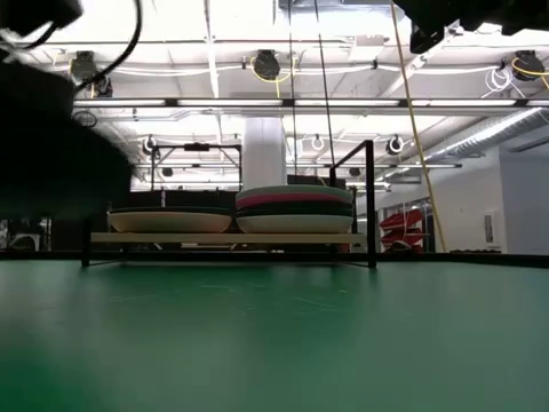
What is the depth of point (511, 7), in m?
0.343
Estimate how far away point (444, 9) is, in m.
0.379
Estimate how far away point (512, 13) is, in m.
0.348
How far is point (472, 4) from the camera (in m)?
0.355
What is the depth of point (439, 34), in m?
0.412
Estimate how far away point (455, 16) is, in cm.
37.9
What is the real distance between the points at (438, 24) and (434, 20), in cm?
0.7
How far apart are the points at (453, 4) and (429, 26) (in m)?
0.030
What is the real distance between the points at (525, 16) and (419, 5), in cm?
9.5
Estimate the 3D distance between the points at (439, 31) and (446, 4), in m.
0.038
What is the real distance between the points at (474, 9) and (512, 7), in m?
0.036
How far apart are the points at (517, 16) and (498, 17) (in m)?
0.016
